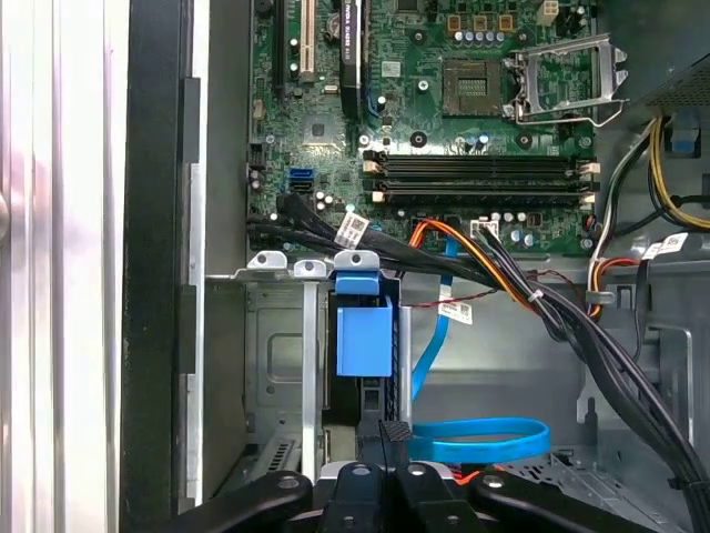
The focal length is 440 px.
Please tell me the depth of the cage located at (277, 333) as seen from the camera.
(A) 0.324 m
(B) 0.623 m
A

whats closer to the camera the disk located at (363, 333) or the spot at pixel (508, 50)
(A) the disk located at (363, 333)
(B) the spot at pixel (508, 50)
A

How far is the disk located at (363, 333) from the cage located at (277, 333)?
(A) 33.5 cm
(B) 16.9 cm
B

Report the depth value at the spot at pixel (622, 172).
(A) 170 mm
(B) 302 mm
B

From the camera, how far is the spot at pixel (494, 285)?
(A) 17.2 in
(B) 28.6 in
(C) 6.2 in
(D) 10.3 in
D

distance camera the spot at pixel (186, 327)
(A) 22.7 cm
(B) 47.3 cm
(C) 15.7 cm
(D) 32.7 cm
C

